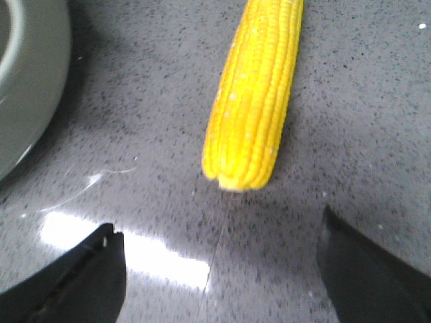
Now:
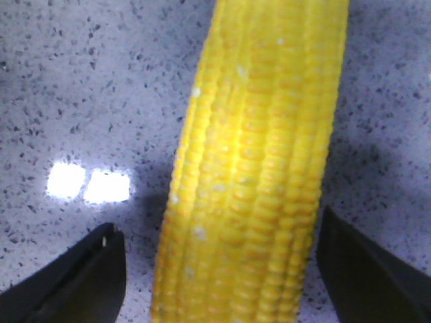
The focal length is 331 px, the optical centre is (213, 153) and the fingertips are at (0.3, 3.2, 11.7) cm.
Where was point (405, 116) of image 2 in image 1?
[339, 76]
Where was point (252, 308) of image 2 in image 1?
[255, 128]
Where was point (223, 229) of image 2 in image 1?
[243, 93]
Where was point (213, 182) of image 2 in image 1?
[239, 75]
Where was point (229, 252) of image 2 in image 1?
[245, 103]
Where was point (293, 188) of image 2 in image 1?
[275, 75]
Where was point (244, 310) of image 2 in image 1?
[251, 129]
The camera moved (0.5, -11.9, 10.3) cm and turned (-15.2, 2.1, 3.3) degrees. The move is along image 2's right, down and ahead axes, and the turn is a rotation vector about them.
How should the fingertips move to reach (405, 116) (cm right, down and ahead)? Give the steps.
In image 1: (339, 76)
Lens distortion: small
Without the rotation = (339, 76) rotated by (15.2, -2.1, -3.3) degrees = (330, -31)
Parallax in y = -31 − 116 = -147 px
Pixels from centre = -31 − 153 = -184 px
Depth = (focal length × move down − pixels from centre × move ahead) / parallax = (331 × (-11.9) − (-184) × 10.3) / (-147) = (-3938.9 − (-1895.2)) / (-147) = -2043.7 / (-147) = 13.9 cm
Right of the camera = (x − centre x) × depth / focal length = (405 − 213) × 13.9 / 331 = 8.1 cm
Down from the camera = (y − centre y) × depth / focal length = (116 − 153) × 13.9 / 331 = -1.6 cm
From the fingertips = (right, down, depth) − fingertips = (8.1, -1.6, 13.9) − (0.3, 3.2, 11.7) = (7.8, -4.8, 2.2) cm
Would closing now pinch that exact spot? no
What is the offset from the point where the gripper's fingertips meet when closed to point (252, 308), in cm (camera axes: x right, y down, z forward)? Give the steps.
In image 1: (255, 128)
Lens distortion: small
Without the rotation = (255, 128) rotated by (15.2, -2.1, -3.3) degrees = (241, 34)
Parallax in y = 34 − 308 = -274 px
Pixels from centre = 34 − 153 = -119 px
Depth = (focal length × move down − pixels from centre × move ahead) / parallax = (331 × (-11.9) − (-119) × 10.3) / (-274) = (-3938.9 − (-1225.7)) / (-274) = -2713.2 / (-274) = 9.9 cm
Right of the camera = (x − centre x) × depth / focal length = (252 − 213) × 9.9 / 331 = 1.2 cm
Down from the camera = (y − centre y) × depth / focal length = (308 − 153) × 9.9 / 331 = 4.6 cm
From the fingertips = (right, down, depth) − fingertips = (1.2, 4.6, 9.9) − (0.3, 3.2, 11.7) = (0.9, 1.4, -1.8) cm
Would closing now pinch that exact spot? yes
